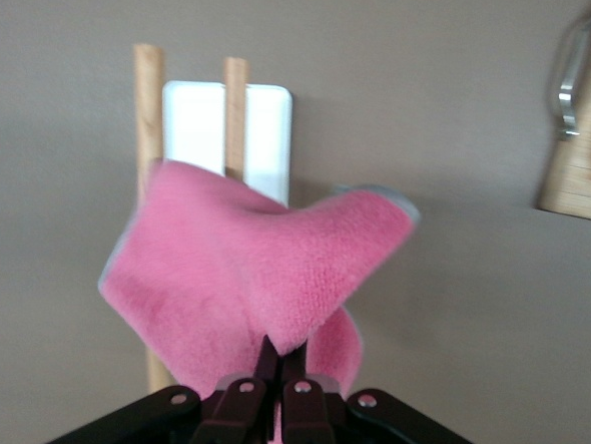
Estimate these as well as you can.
1. Looking at this photo, what's the depth of the surface at <41, 252> in cm?
36.9 centimetres
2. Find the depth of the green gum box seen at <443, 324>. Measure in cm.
Green gum box not visible
3. How much further from the lens than the surface at <338, 354> is the surface at <371, 312> in cm?
19.5 centimetres
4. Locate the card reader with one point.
Card reader not visible
5. Judging from the image, how far is the surface at <149, 116> from the cloth seen at <255, 273> in cm?
11.4 centimetres
